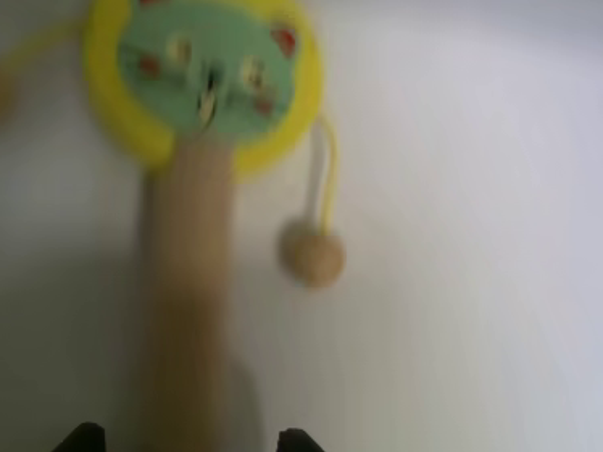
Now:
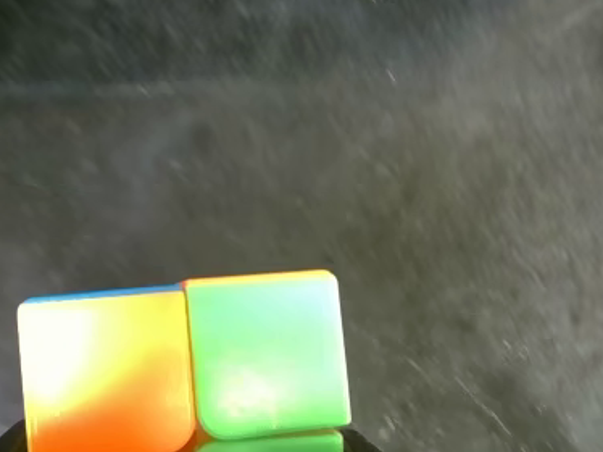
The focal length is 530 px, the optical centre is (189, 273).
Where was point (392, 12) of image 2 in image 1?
out of view
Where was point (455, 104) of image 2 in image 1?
out of view
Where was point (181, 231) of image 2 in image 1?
out of view
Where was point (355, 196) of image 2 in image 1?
out of view
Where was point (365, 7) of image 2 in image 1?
out of view
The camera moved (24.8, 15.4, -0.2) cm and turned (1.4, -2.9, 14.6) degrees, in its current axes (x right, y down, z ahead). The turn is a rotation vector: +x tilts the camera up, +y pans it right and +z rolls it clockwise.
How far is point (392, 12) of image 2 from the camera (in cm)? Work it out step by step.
Match in image 1: out of view, so can't triangulate
Depth ~ 29.2 cm
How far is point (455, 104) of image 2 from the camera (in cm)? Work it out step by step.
Match in image 1: out of view, so can't triangulate
Depth ~ 28.3 cm
